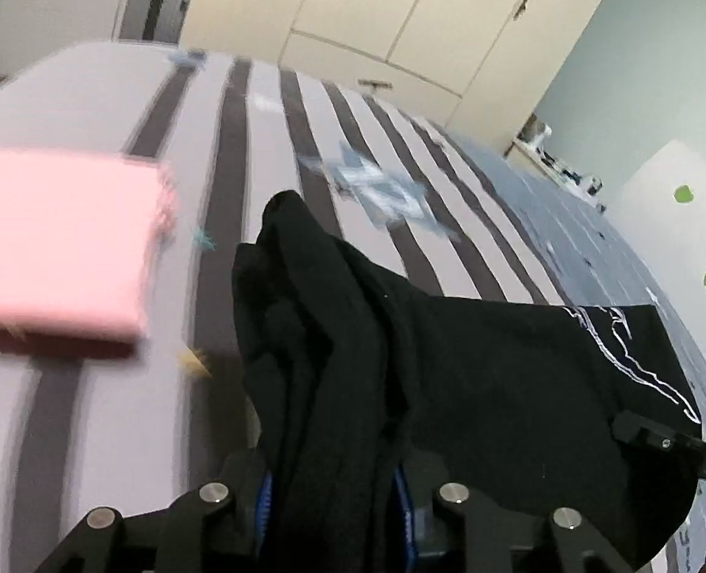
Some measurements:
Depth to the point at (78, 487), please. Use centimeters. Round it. About 13 cm from the camera.
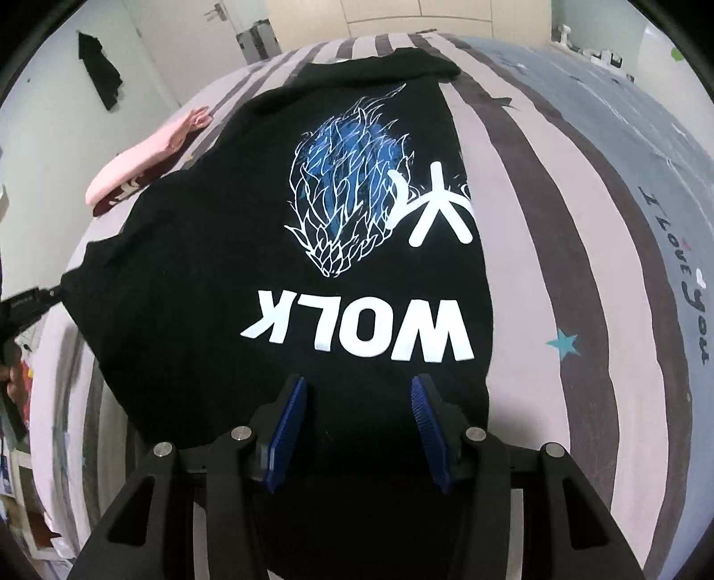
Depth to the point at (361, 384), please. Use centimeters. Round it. About 12 cm from the camera.
